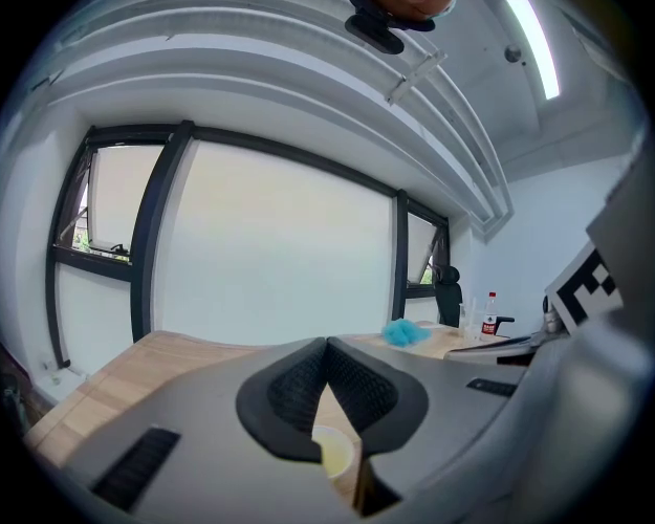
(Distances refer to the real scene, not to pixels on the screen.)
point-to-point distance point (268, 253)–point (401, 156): 1018 mm
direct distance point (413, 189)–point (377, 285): 844 mm
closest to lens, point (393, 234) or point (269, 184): point (269, 184)
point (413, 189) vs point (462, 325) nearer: point (462, 325)
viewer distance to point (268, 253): 800 mm
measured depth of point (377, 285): 1122 mm
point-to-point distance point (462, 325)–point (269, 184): 1168 mm
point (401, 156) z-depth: 856 mm
